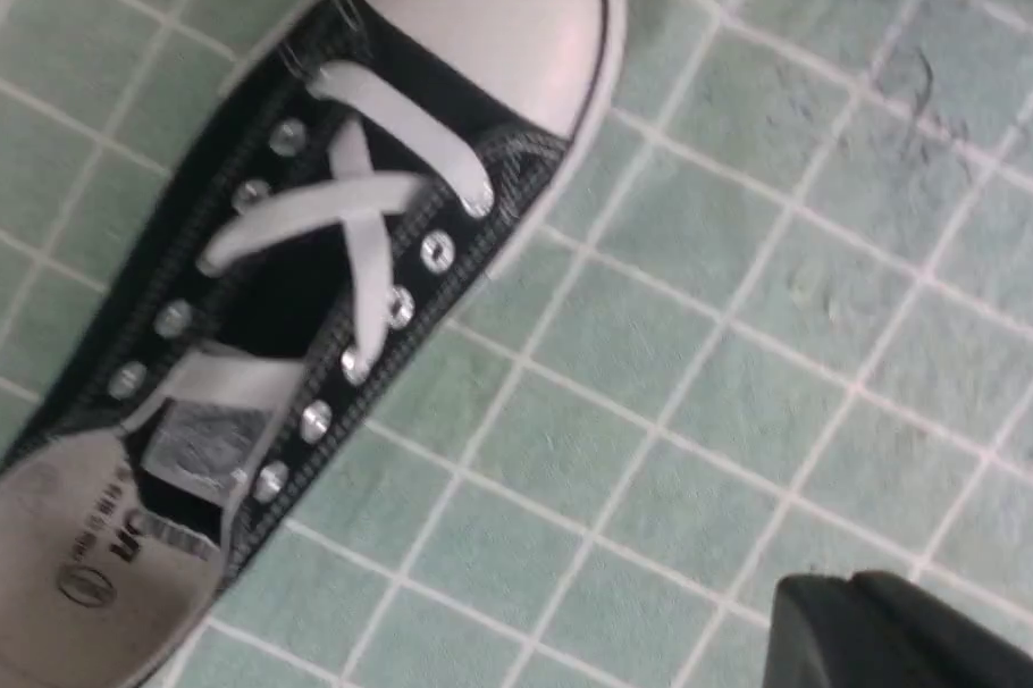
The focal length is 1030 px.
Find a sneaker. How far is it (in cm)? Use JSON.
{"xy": [378, 166], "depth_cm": 25.0}
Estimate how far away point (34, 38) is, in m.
0.310
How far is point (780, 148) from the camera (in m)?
0.306
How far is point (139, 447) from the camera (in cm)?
24.3
